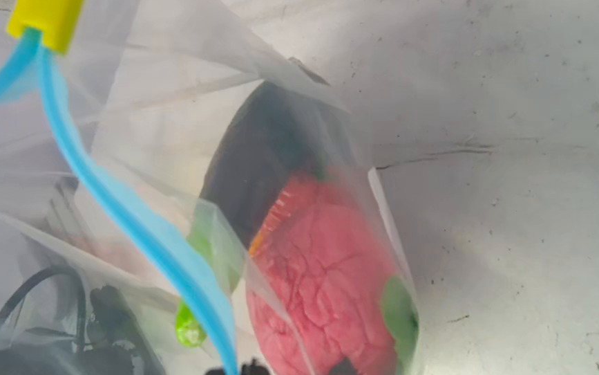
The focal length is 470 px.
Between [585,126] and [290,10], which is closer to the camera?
[585,126]

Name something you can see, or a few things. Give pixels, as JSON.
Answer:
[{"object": "light-blue zipper", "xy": [124, 197]}]

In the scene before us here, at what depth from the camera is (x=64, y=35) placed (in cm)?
8.6

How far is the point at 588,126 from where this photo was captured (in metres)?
0.262

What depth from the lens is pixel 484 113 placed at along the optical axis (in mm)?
292

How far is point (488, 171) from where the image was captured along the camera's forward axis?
0.291 m

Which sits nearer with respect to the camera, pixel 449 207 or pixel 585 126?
pixel 585 126

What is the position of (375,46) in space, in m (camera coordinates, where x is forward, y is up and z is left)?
(0.338, 0.097, -0.053)

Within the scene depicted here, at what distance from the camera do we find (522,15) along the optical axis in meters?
0.281

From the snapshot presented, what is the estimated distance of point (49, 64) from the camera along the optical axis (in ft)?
0.287

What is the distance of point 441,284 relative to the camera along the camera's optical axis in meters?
0.306

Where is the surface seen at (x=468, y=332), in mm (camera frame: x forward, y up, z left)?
(295, -75, -93)

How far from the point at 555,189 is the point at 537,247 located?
0.100ft

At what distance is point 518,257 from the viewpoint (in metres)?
0.281

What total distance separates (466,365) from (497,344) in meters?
0.021

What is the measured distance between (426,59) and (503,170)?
82mm

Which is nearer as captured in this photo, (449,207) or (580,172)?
(580,172)
